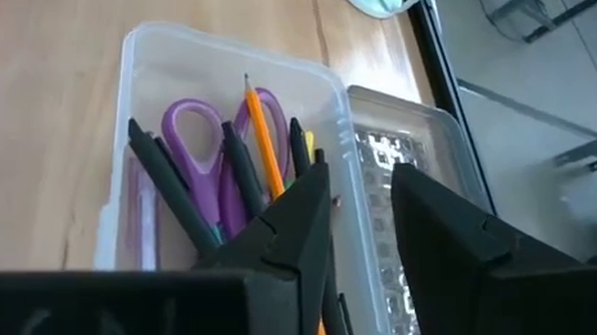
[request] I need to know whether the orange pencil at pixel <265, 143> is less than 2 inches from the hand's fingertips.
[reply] No.
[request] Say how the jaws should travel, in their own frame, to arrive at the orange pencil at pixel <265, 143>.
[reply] 1.9 inches left / 1.7 inches down / 4.9 inches forward.
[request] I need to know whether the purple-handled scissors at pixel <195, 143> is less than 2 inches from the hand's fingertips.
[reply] No.
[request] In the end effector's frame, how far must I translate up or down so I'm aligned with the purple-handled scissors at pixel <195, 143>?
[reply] 1.7 inches down.
